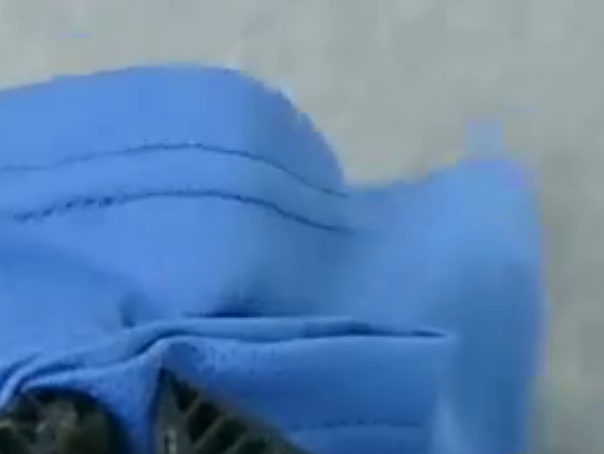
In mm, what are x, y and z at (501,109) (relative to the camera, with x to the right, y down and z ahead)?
(69, -41, 381)

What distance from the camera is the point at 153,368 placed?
5.24 inches

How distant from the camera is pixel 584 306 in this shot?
0.366 meters

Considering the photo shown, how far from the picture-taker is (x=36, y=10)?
0.370m

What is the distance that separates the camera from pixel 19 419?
0.120 metres

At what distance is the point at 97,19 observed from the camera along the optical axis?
1.220 ft

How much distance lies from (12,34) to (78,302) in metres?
0.249

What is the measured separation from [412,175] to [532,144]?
0.142 feet

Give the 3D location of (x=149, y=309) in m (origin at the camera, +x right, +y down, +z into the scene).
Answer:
(-0.021, 0.011, 0.144)

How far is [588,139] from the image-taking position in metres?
0.382

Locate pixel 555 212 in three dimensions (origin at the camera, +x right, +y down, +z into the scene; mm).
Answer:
(85, -5, 374)

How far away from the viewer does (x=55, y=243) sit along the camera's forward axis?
146mm

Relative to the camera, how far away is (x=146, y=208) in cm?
14.6

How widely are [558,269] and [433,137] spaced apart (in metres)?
0.060

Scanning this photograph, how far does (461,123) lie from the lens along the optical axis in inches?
14.88
